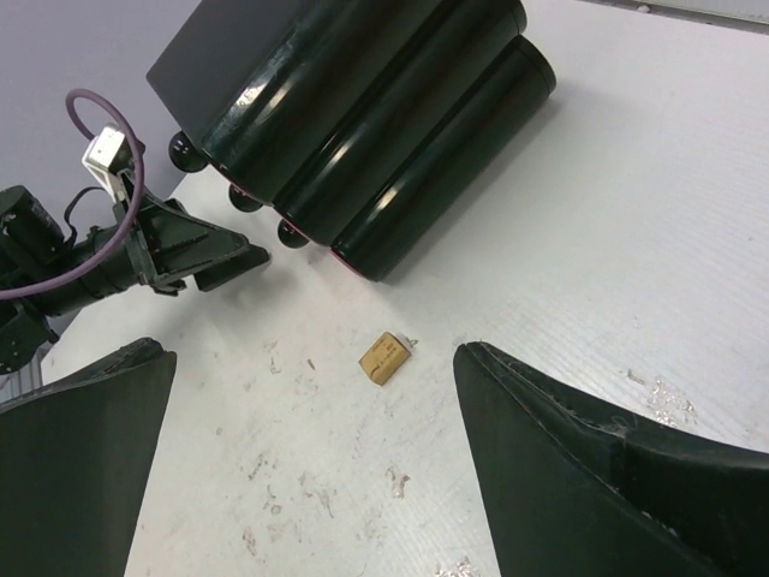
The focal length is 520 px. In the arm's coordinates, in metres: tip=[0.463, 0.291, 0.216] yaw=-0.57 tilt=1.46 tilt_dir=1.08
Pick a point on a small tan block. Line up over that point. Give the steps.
Small tan block: at (387, 355)
Where the gripper would land: (537, 477)
Gap right in the image ≈ -0.081 m
Gap up in the image ≈ 0.092 m
Image right, in the arm's axes = (cos(yaw), sin(yaw)) = (cos(-0.57), sin(-0.57)) = (0.842, -0.540)
Image up, in the arm's axes = (-sin(yaw), cos(yaw)) = (0.540, 0.842)
Move = gap right * image right + gap up * image up = -0.081 * (0.842, -0.540) + 0.092 * (0.540, 0.842) = (-0.019, 0.121) m
Goal = tip + move = (0.463, 0.291) + (-0.019, 0.121) = (0.444, 0.412) m
Length of the move = sqrt((-0.019)^2 + 0.121^2) = 0.122 m
Lined up already (within 0.02 m)? 0.122 >= 0.02, so no
